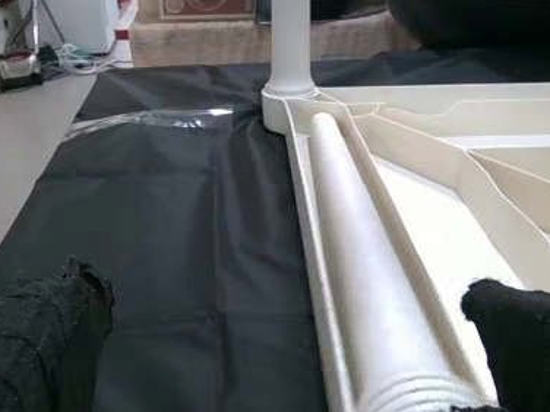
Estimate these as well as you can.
Q1. I'm wondering how far pixel (x=212, y=329) is from pixel (x=22, y=320). Give it in centimeters.
A1. Just about 23.9cm.

Q2. Pixel (x=127, y=393) — depth, in centimeters?
A2. Roughly 27.0cm from the viewpoint.

Q3. Identify the one closer to the camera: pixel (x=493, y=221) or pixel (x=541, y=132).
A3. The nearer one is pixel (x=493, y=221).

Q4. what depth is pixel (x=484, y=266) at
Give it in centimeters.
A4. That's 34.6cm.

Q5. I need to know which of pixel (x=212, y=329) and pixel (x=22, y=320) is farther from the camera.
A5. Pixel (x=212, y=329) is further away.

Q6. How far is pixel (x=500, y=241) to pixel (x=484, y=266), in centimeters?
A6. Roughly 2.7cm in a straight line.

Q7. Give me the range from the camera to pixel (x=500, y=241). Give it in centimeters.
A7. It's 36.3cm away.

Q8. Estimate the true distance between pixel (x=493, y=221) and pixel (x=541, y=132). Give it in centimeters.
A8. I'd say 20.9cm.

